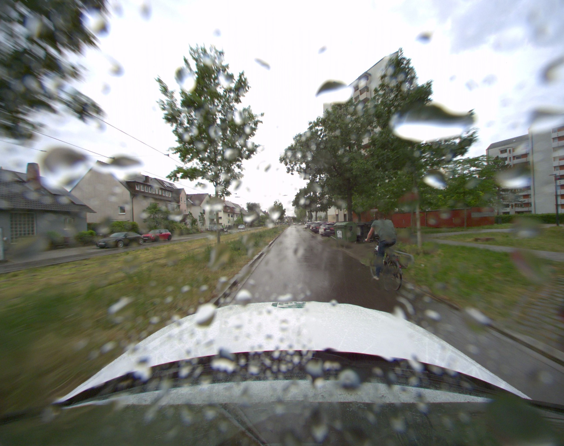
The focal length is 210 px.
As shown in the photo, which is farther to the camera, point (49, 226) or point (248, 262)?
point (49, 226)

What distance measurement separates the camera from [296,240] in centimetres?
1862

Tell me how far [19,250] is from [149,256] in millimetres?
15797

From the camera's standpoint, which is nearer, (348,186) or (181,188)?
(348,186)

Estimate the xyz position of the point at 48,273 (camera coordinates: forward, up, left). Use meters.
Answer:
(8.06, -1.95, 9.06)

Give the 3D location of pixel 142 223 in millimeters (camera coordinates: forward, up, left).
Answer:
(34769, -269, 23593)

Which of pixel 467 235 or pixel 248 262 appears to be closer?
pixel 248 262

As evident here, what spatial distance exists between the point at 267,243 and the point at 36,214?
23.8m

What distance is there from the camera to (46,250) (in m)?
16.9

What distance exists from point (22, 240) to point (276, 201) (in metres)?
32.4

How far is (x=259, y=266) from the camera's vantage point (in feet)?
24.9

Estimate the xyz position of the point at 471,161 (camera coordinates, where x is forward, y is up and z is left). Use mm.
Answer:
(19941, 5595, -17575)

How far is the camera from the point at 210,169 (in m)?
7.76

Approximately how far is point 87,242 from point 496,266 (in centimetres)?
2861

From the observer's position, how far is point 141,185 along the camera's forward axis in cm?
3567

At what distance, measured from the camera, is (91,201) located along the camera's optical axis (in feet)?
106

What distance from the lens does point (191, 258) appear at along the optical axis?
9.19 metres

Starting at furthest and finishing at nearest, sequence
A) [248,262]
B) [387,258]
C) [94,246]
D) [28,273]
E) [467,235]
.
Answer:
[94,246]
[467,235]
[28,273]
[248,262]
[387,258]

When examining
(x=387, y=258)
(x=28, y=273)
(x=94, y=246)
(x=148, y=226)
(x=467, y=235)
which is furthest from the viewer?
(x=148, y=226)

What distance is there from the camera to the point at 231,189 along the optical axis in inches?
298

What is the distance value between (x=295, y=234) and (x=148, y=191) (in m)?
28.1

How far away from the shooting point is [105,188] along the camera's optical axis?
106ft

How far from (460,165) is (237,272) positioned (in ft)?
83.4
